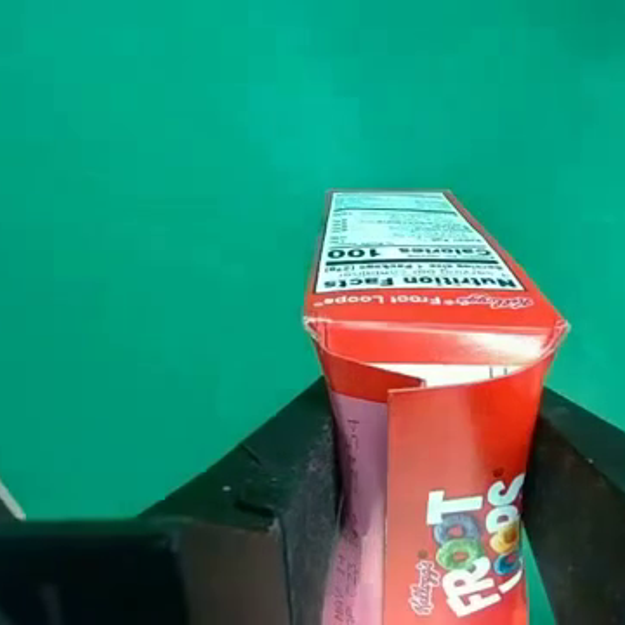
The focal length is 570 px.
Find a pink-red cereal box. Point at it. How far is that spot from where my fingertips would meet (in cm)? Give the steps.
Where the fingertips would meet: pixel (440, 411), depth ≈ 10.9 cm
Pink-red cereal box: pixel (429, 330), depth ≈ 8.3 cm
Forward = object depth − fingertip depth = 8.3 − 10.9 = -2.6 cm
Right of the fingertips ≈ -0.4 cm
Down from the fingertips ≈ -1.6 cm
Straight-line distance = √(forward² + right² + down²) = √((-2.6)² + (-0.4)² + (-1.6)²) = 3.1 cm
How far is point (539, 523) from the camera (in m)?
0.089
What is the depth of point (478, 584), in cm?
9.3
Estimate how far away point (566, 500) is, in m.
0.079
